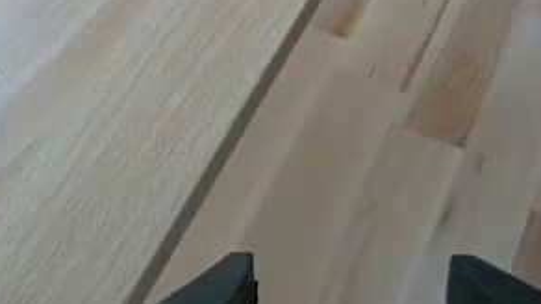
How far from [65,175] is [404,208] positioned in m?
0.196

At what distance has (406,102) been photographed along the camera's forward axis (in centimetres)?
35.1

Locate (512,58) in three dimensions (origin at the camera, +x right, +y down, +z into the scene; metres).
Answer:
(0.149, -0.058, 0.363)

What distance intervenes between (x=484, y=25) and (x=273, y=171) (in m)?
0.167

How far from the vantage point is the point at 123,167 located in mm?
174

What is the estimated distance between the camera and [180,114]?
0.597 feet

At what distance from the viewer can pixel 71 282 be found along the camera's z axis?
0.521 feet

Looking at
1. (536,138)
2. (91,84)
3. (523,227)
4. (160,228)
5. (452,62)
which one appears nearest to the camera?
(160,228)

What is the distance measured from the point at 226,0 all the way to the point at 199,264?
15.4cm

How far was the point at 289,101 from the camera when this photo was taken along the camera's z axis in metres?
0.356

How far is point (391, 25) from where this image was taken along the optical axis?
0.379m

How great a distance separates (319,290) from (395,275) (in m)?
0.040

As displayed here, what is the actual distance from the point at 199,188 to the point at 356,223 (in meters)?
0.161

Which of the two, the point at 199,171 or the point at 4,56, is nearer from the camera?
the point at 199,171

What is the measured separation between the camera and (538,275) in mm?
297

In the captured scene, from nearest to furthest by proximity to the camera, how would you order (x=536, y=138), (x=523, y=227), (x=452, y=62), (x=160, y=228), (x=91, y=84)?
(x=160, y=228) → (x=91, y=84) → (x=523, y=227) → (x=536, y=138) → (x=452, y=62)

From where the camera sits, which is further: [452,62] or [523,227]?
[452,62]

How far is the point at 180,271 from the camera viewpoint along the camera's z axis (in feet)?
1.014

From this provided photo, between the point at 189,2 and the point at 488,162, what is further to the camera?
the point at 488,162

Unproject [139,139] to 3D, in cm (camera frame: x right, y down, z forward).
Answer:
(-3.8, -0.3, 17.8)

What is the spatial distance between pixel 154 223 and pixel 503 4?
30.7 centimetres

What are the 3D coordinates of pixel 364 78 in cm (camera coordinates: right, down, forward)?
(5.7, -4.4, 36.0)

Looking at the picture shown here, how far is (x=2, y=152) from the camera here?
0.179 metres
